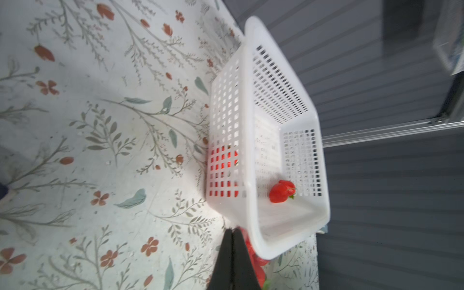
Input: Measure the width of the strawberry at pixel (x=278, y=194) from the image. Tell me briefly.
Output: Around 3.9 centimeters, I'd say.
Input: The strawberry at pixel (x=278, y=194) to the white basket at pixel (x=269, y=150), how far? Tell me briefly.
Output: I'd say 10.6 centimeters.
